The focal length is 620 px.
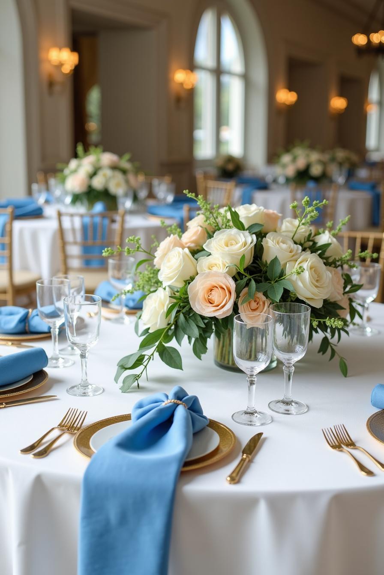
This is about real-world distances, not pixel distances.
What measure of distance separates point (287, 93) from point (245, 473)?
11.5 metres

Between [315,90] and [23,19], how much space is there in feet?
27.9

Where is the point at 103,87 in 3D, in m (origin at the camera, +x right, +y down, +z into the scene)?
(-1.31, -2.96, 9.19)

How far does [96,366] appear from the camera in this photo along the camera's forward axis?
157 cm

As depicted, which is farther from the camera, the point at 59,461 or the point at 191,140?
the point at 191,140

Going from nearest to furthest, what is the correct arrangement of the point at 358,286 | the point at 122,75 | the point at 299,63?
1. the point at 358,286
2. the point at 122,75
3. the point at 299,63

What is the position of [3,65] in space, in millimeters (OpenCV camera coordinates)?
(-2001, -2365, 6598)

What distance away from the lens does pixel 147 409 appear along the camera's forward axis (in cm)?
115

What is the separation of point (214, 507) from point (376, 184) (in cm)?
695

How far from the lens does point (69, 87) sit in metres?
7.06

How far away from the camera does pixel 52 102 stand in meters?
6.91

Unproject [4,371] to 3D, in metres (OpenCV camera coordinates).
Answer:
(-0.42, 0.19, 1.38)

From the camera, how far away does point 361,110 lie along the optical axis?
15461 millimetres

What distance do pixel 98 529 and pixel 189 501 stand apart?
0.15m

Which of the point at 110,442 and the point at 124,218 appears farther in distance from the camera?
the point at 124,218

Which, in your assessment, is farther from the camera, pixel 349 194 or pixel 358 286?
pixel 349 194

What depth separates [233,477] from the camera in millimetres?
1011

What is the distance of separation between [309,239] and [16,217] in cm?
301

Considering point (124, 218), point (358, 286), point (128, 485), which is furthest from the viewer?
point (124, 218)

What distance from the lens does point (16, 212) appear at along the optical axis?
4152mm

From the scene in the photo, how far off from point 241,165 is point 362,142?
24.4ft

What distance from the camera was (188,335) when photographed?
140 cm

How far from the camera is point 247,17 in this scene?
411 inches
